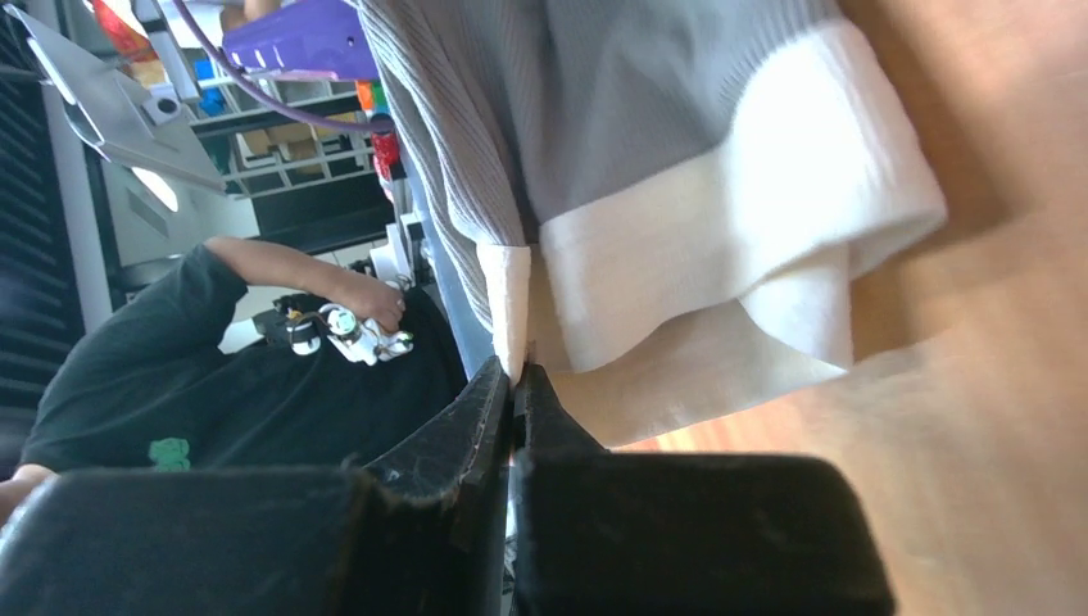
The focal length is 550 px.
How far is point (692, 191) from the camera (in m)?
0.123
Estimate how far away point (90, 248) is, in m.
3.732
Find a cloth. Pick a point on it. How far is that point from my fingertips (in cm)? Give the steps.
Where the fingertips would meet: pixel (516, 371), depth ≈ 14.9 cm
Cloth: pixel (662, 146), depth ≈ 12.5 cm
Ahead = object depth - fingertip depth = 12.5 - 14.9 = -2.4 cm
Right of the fingertips ≈ 3.4 cm
Down from the fingertips ≈ -5.4 cm
Distance = sqrt(ahead^2 + right^2 + down^2) = sqrt((-2.4)^2 + 3.4^2 + (-5.4)^2) = 6.8 cm
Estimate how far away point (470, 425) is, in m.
0.096
